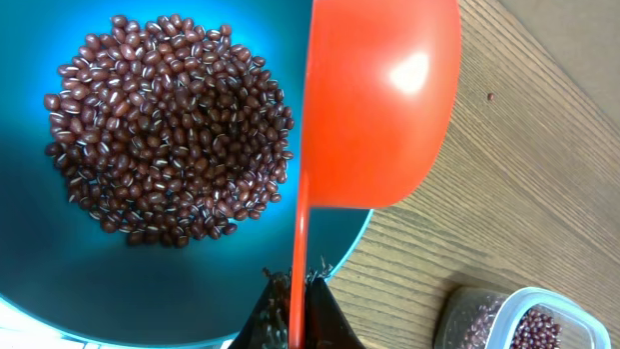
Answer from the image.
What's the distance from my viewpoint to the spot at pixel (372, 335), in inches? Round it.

11 in

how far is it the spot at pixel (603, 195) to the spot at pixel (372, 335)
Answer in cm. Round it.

39 cm

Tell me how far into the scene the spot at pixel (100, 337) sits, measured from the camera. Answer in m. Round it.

0.11 m

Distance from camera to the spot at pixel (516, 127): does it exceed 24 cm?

yes

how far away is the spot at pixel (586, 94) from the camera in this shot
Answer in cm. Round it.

42 cm

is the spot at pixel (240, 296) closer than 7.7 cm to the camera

no

